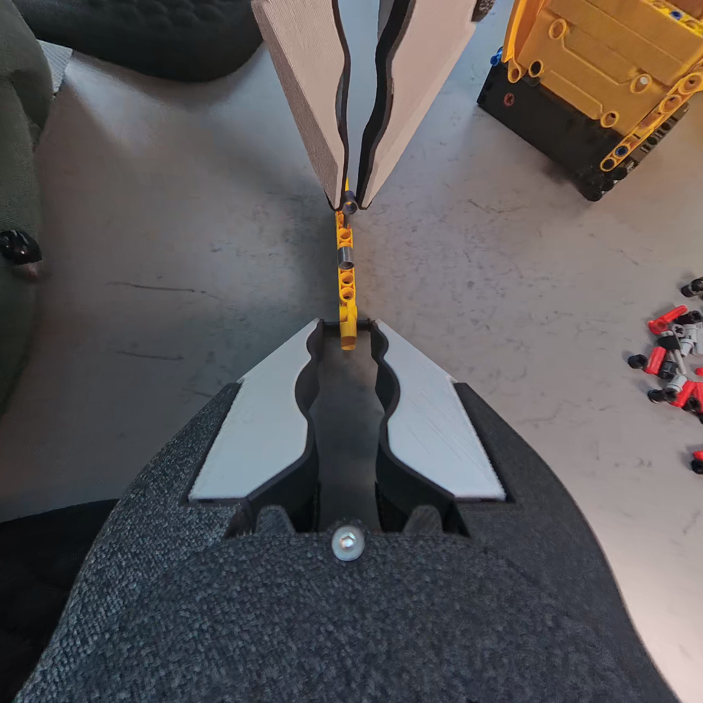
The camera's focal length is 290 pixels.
Operator: Tell me whether point (367,432) is closer to the camera than point (513,259). Yes or no?
Robot: Yes
Operator: distance from camera to point (598,361)? Reply in plain English.
Robot: Roughly 15.8cm from the viewpoint.
Operator: In this picture, how far from the camera is point (393,347)? Reply in plain English.
Robot: Point (393,347) sits about 11.3cm away.
Operator: Distance of point (687,151) from the lens? Reply in plain English.
Robot: It's about 19.9cm away.
